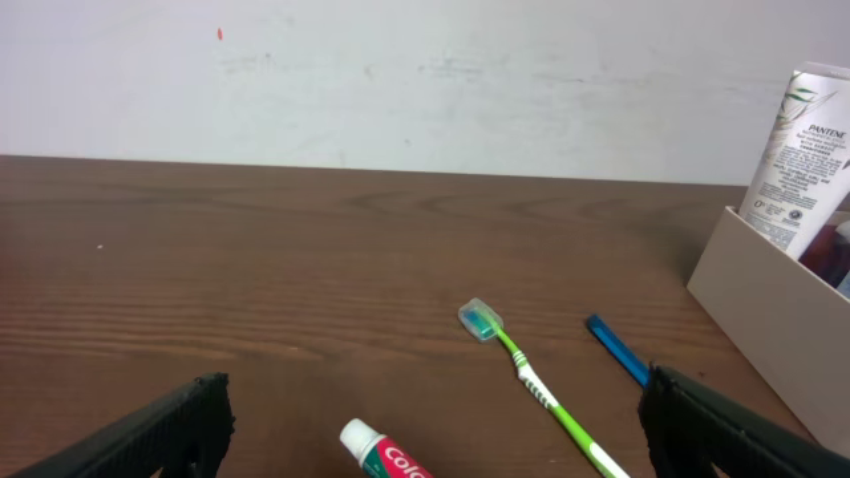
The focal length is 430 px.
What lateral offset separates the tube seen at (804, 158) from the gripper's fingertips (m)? right: 0.282 m
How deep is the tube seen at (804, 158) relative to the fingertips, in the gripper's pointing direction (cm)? 24.4 cm
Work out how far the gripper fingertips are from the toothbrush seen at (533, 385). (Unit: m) 0.229 m
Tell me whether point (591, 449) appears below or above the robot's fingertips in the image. below
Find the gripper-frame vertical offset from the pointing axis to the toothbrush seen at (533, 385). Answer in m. down: 0.152 m
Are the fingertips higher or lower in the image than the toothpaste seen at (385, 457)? higher
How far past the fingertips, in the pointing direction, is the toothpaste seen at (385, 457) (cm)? 8.6 cm
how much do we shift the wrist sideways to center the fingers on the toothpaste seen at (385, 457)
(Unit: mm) left: 22 mm
